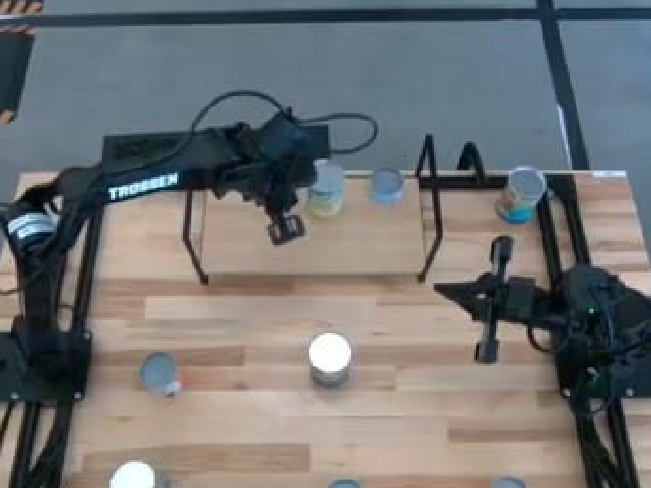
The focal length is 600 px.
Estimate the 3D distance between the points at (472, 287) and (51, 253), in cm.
55.5
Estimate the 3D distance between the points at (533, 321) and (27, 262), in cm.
63.5
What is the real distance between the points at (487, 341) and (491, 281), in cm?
8.6
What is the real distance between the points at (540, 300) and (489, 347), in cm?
9.9
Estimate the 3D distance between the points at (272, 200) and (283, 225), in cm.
4.4
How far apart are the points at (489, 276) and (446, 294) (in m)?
0.065
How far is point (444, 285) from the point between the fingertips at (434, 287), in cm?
1.4
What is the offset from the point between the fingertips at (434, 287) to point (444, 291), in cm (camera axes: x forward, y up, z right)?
-0.9, -0.5, 1.2
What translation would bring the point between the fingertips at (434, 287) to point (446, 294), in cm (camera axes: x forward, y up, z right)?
-0.9, -1.0, 1.4
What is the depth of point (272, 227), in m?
0.946
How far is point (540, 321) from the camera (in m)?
0.837
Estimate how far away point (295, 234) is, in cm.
93.5
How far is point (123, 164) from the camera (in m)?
0.742
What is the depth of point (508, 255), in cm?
84.1
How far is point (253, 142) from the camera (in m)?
0.833
